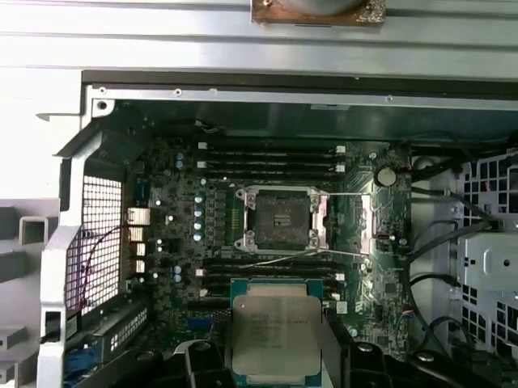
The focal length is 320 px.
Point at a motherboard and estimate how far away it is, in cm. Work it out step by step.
Location: (245, 208)
Edge pixels: (131, 240), (408, 248)
Apparent span = √((408 − 131)² + (248 − 240)²) = 277 px
Real span ≈ 29.6 cm
Depth = focal length × real span ÷ apparent span = 320 × 29.6 ÷ 277 = 34.2 cm
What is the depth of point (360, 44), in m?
0.384
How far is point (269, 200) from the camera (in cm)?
35.2
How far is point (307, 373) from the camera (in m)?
0.152
